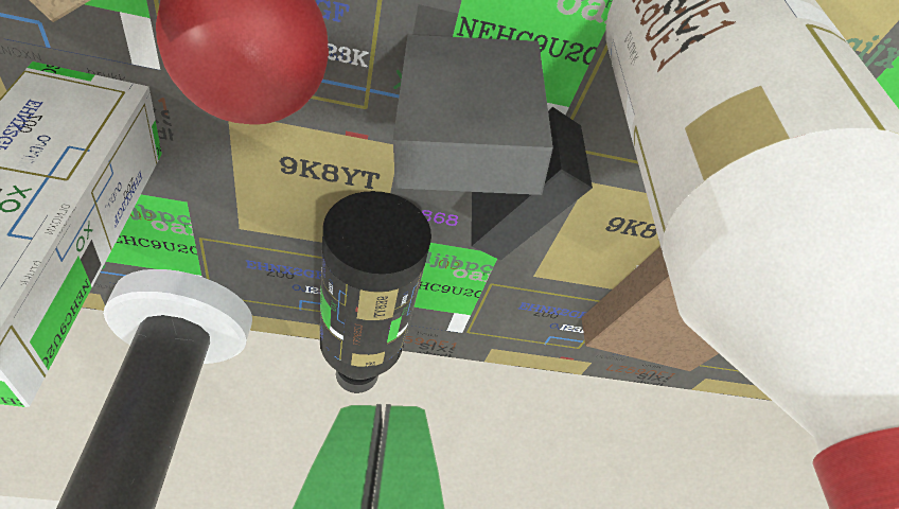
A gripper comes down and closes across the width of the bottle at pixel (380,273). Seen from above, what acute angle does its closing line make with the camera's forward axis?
79 deg.

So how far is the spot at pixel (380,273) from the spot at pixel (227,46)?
12.1 centimeters.

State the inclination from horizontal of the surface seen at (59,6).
1 deg.

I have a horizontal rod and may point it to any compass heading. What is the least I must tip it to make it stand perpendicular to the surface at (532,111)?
0 deg.

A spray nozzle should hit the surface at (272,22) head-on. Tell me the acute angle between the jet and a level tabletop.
34 deg.

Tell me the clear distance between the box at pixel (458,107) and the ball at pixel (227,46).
2.7 centimeters.

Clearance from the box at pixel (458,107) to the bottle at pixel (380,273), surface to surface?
6.9 centimeters.

